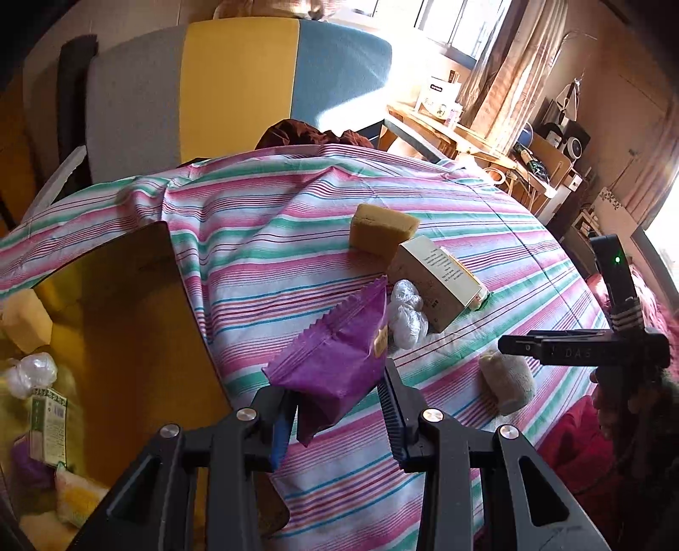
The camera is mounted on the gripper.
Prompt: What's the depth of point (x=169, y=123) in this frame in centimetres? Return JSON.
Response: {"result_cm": 55.9}

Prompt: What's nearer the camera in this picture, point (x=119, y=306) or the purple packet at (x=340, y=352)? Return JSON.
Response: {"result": "purple packet at (x=340, y=352)"}

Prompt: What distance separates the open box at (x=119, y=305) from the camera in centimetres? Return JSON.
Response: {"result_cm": 20.1}

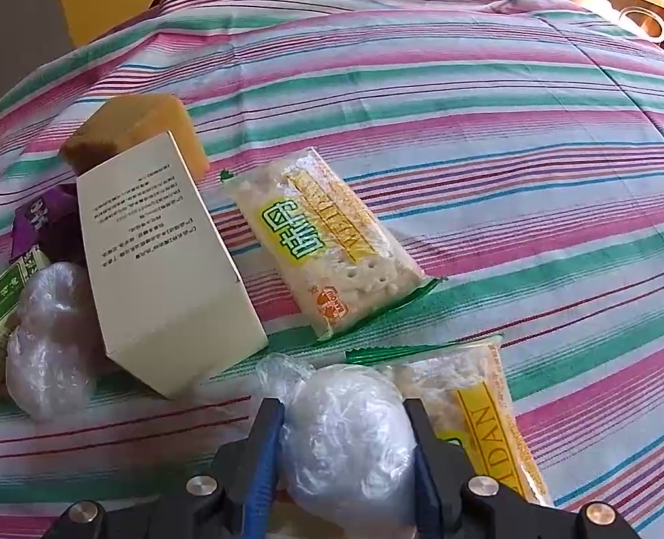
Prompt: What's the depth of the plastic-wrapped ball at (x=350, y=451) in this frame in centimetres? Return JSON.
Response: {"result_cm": 9.4}

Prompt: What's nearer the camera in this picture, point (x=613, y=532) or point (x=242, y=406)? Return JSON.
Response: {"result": "point (x=613, y=532)"}

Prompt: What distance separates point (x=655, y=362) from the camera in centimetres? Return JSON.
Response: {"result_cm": 14.3}

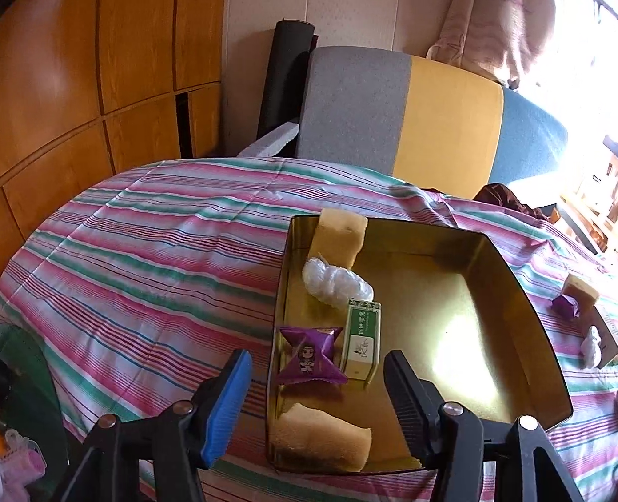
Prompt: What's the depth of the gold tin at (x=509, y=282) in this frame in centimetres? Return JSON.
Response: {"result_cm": 26.9}

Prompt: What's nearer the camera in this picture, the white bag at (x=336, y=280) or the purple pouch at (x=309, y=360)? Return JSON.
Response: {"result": "purple pouch"}

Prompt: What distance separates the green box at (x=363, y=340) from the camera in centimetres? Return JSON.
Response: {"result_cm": 21.4}

